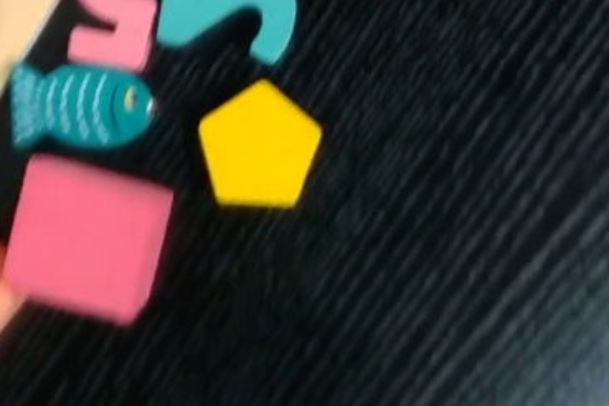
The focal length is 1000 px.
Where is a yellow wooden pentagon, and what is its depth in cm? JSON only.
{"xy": [259, 144], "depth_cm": 27.3}
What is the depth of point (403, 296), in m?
0.28
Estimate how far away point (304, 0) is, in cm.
27.1
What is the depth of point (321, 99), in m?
0.27
